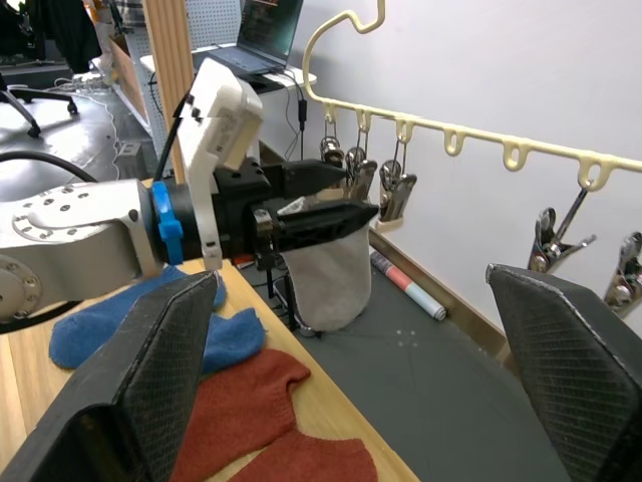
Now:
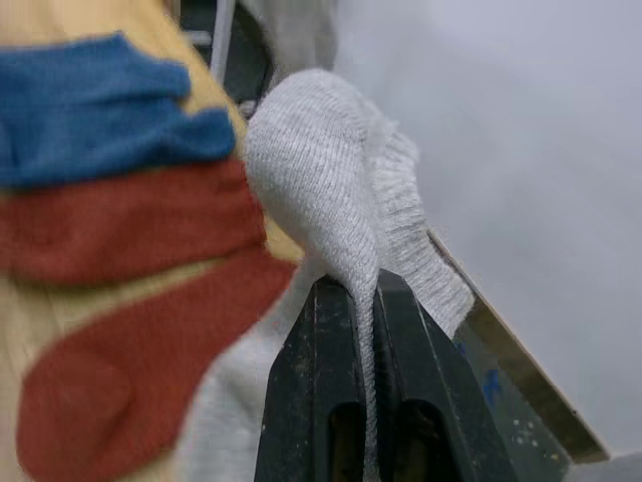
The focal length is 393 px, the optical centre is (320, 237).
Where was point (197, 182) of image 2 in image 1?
[238, 381]
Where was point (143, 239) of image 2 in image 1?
[204, 446]
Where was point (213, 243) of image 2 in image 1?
[256, 436]
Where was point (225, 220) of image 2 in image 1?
[263, 412]
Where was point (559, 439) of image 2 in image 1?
out of view
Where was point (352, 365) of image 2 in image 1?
on the gripper
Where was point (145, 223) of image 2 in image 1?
[204, 431]
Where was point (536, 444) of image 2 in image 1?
out of view
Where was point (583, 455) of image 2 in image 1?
out of view
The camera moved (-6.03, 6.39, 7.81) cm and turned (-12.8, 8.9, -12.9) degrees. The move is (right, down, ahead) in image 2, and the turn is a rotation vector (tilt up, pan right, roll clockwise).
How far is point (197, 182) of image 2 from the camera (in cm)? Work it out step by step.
Match in image 1: (238, 381)
Lens distortion: small
With the camera's turn undone = (238, 381) rotated by (12.8, -8.9, 12.9) degrees = (157, 264)
Disparity in y = 264 − 182 = 82 px
Pixels from centre = 264 − 237 = 27 px
Depth = (focal length × move down − pixels from centre × move ahead) ÷ disparity = (393 × 6.39 − 27 × 7.81) ÷ 82 = (2511.27 − 210.87) ÷ 82 = 2300.4 ÷ 82 = 28.1 cm
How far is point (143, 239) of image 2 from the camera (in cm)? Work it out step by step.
Match in image 1: (204, 446)
Lens distortion: small
With the camera's turn undone = (204, 446) rotated by (12.8, -8.9, 12.9) degrees = (112, 318)
Disparity in y = 318 − 239 = 79 px
Pixels from centre = 318 − 237 = 81 px
Depth = (focal length × move down − pixels from centre × move ahead) ÷ disparity = (393 × 6.39 − 81 × 7.81) ÷ 79 = (2511.27 − 632.61) ÷ 79 = 1878.66 ÷ 79 = 23.8 cm
